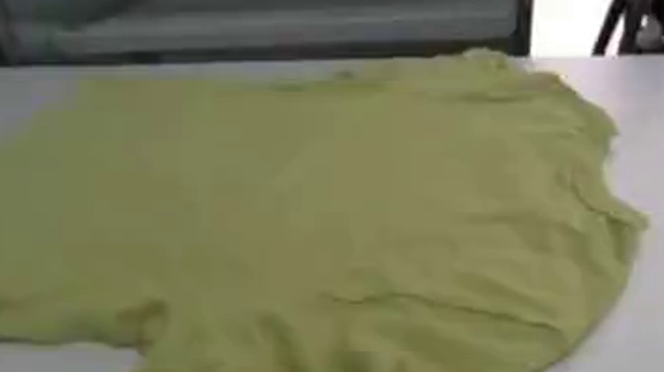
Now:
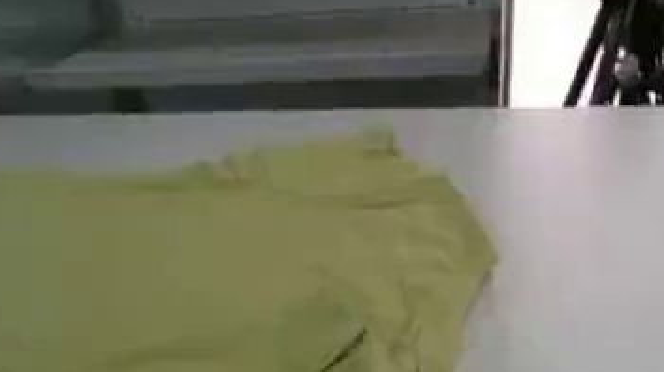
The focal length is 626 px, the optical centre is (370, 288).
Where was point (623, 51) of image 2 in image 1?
[645, 19]
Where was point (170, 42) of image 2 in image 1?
[196, 7]
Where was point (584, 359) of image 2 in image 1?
[657, 254]
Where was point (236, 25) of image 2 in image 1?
out of view
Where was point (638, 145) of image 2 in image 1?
out of view
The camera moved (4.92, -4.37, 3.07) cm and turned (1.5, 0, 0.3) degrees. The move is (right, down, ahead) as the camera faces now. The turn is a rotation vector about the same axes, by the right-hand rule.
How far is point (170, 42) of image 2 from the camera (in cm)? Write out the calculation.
Match in image 1: (196, 7)
Lens distortion: small
Without the rotation = (196, 7) rotated by (-1.5, 0, -0.3) degrees = (197, 27)
Shift in x = 197 − 170 = 27 px
Pixels from centre = 197 − 370 = -173 px
Depth = (focal length × move right − pixels from centre × move ahead) ÷ shift = (626 × 4.92 − (-173) × 3.07) ÷ 27 = (3079.92 − (-531.11)) ÷ 27 = 3611.03 ÷ 27 = 133.7 cm
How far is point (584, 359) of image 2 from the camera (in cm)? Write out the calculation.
Match in image 1: (657, 254)
Lens distortion: small
Without the rotation = (657, 254) rotated by (-1.5, 0, -0.3) degrees = (657, 269)
Shift in y = 269 − 359 = -90 px
Pixels from centre = 269 − 288 = -19 px
Depth = (focal length × move down − pixels from centre × move ahead) ÷ shift = (626 × (-4.37) − (-19) × 3.07) ÷ (-90) = (-2735.62 − (-58.33)) ÷ (-90) = -2677.29 ÷ (-90) = 29.7 cm
